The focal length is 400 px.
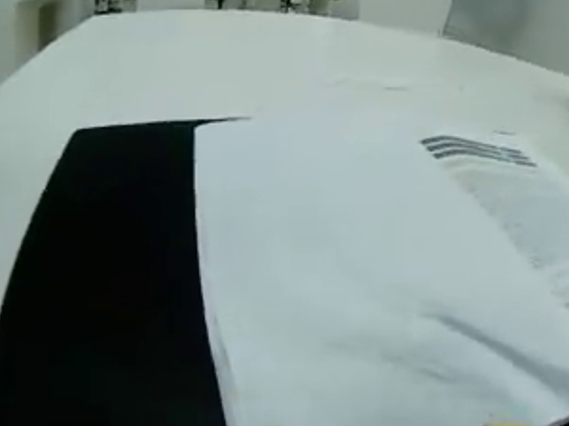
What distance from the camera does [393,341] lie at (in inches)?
6.45

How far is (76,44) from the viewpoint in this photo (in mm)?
590

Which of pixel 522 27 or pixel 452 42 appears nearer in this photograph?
pixel 452 42

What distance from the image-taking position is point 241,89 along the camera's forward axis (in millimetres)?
415

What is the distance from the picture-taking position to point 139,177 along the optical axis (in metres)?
0.261

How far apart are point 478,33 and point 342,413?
370.6 cm

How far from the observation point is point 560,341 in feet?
0.523

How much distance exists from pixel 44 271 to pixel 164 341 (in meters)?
0.086

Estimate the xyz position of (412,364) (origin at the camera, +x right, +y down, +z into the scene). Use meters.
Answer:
(0.053, 0.064, 0.154)

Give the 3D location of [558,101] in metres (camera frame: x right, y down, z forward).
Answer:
(0.575, -0.263, 0.695)

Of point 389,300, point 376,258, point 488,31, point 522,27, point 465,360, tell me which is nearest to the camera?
point 465,360

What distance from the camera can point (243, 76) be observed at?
45.6 centimetres

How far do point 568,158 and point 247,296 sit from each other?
1.446 ft

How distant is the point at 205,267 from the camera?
197 mm

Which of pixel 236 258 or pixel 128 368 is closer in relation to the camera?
pixel 128 368

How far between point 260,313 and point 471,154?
0.251m

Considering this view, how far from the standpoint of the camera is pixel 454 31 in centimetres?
328.5

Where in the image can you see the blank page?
[380, 309]
